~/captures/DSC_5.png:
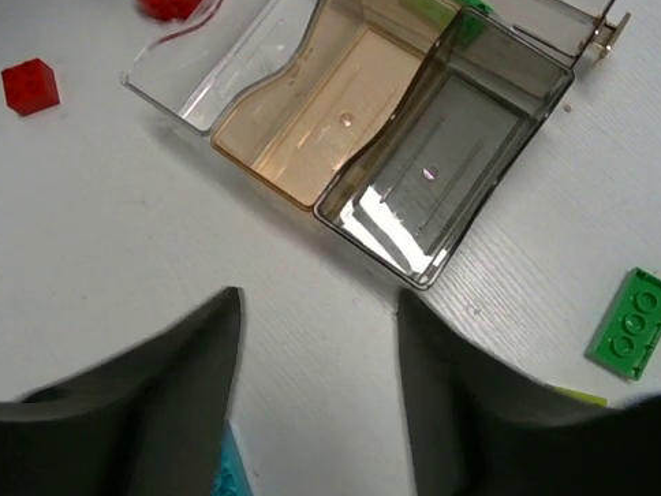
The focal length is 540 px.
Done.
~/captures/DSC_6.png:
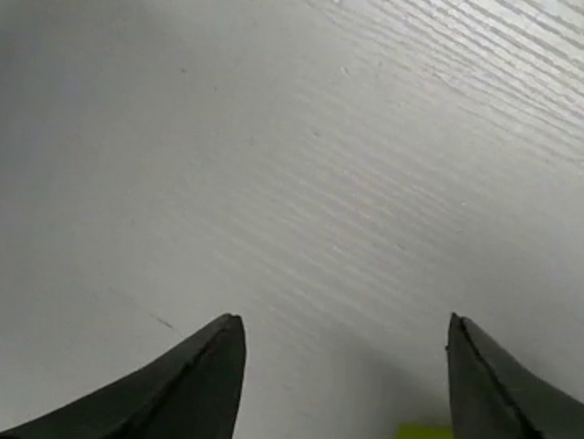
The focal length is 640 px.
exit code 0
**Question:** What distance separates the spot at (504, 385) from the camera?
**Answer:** 9.6cm

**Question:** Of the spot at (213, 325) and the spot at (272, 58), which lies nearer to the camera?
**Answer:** The spot at (213, 325)

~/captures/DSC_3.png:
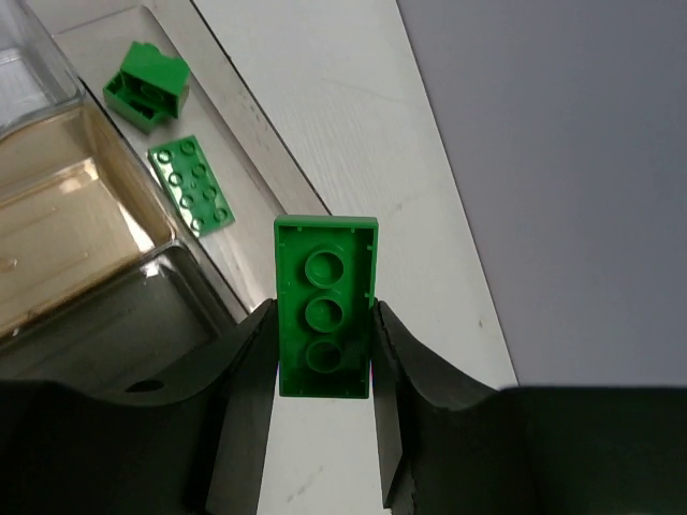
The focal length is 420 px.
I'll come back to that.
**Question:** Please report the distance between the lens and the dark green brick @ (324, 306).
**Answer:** 13.8cm

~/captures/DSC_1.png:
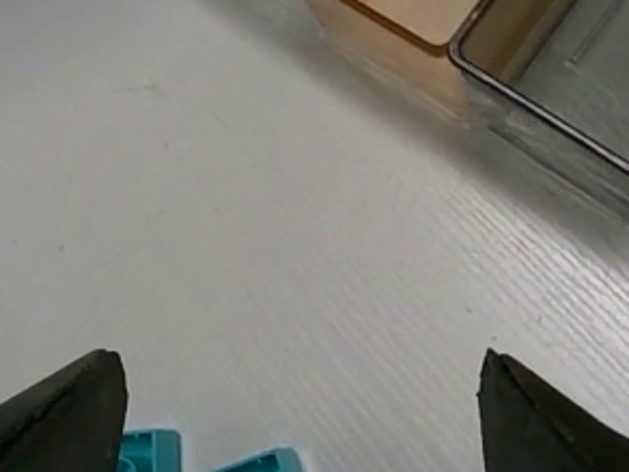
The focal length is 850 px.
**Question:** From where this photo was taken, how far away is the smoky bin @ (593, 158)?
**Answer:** 25.1cm

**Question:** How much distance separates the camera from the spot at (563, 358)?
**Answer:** 29.4cm

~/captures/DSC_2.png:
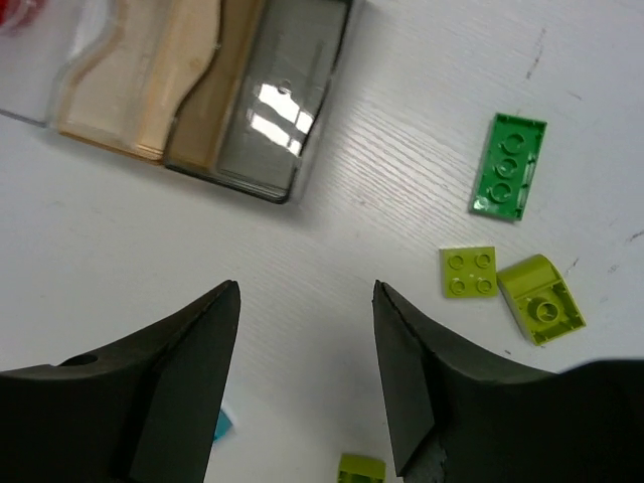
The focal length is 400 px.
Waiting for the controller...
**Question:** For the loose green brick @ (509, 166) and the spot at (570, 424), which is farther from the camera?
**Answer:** The loose green brick @ (509, 166)

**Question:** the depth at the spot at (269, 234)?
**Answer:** 28.8cm

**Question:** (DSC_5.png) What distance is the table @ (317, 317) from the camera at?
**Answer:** 36.2cm

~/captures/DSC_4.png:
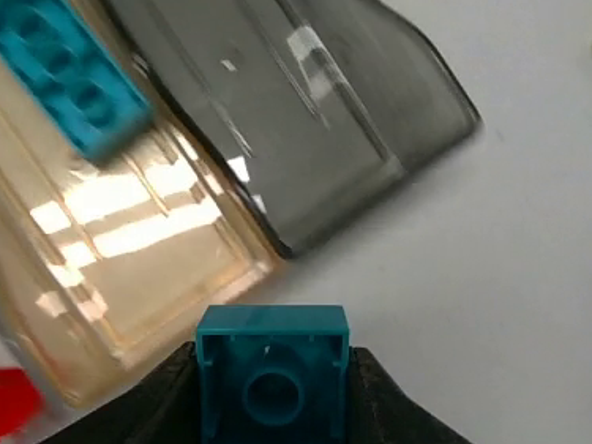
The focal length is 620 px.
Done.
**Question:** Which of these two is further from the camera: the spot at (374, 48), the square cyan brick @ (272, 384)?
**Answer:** The spot at (374, 48)

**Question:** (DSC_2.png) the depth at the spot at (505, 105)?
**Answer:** 25.8cm

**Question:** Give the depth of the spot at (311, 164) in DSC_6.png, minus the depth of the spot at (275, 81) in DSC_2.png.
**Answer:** -5.0cm

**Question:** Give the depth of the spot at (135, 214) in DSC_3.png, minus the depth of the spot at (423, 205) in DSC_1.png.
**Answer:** -5.7cm

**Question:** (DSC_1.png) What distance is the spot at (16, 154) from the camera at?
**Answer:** 38.3cm

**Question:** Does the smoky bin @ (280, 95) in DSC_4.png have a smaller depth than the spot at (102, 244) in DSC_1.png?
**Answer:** Yes

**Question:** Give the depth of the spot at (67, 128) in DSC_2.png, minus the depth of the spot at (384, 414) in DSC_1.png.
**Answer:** -6.5cm

